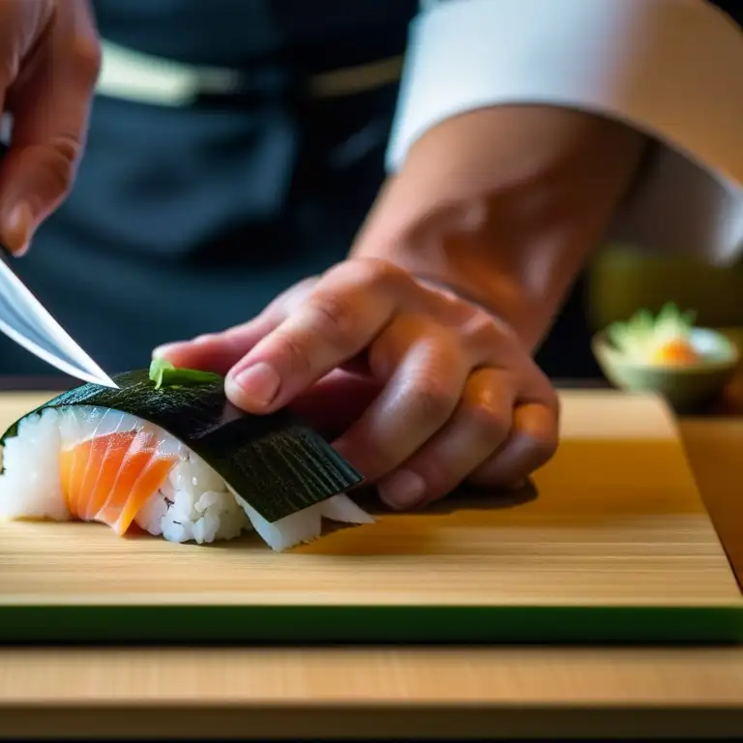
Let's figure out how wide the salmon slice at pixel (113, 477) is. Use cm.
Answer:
around 2.1 centimetres
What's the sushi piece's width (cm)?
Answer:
around 3.8 centimetres
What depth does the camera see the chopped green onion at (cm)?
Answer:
around 45.3 centimetres
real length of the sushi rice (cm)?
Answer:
around 8.6 centimetres
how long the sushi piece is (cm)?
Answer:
around 8.2 centimetres
